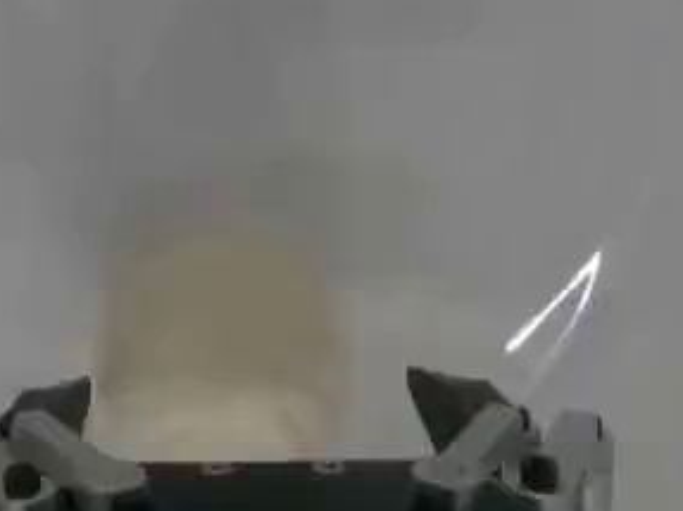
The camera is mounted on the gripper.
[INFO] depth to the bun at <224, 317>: 0.257 meters.
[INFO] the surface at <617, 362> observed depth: 0.339 meters.
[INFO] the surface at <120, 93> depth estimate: 0.230 meters.
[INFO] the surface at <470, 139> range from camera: 0.283 meters.
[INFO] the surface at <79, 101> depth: 0.225 meters.
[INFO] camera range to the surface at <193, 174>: 0.245 meters.
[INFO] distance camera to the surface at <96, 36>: 0.224 meters.
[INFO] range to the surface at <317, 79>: 0.256 meters.
